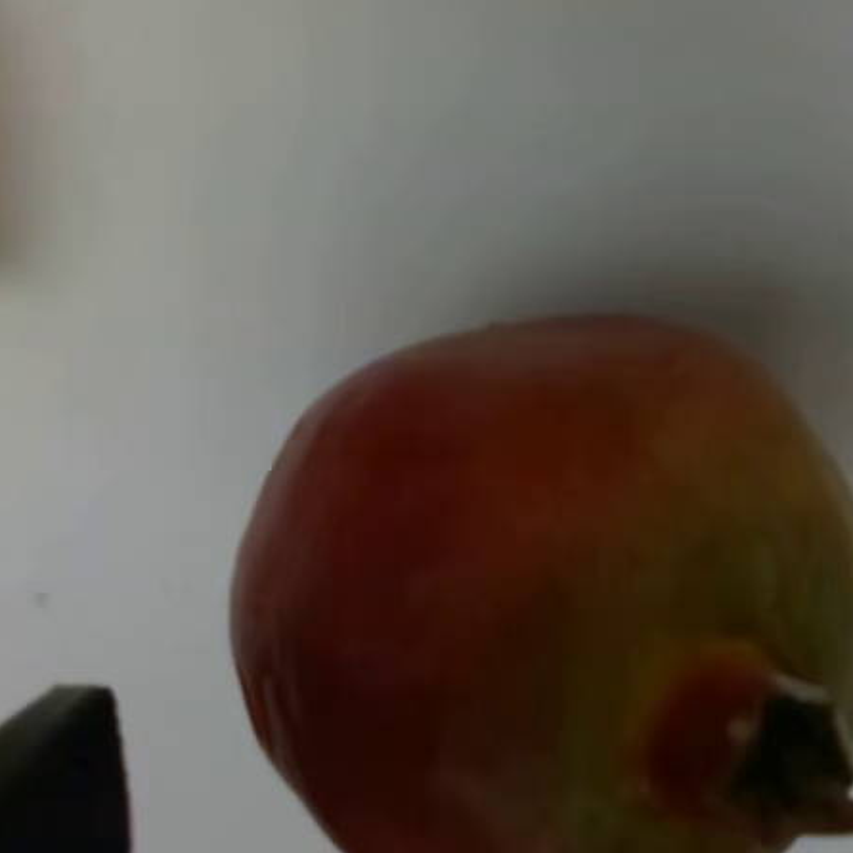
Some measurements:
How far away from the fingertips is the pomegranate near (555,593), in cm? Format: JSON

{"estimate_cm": 2.1}

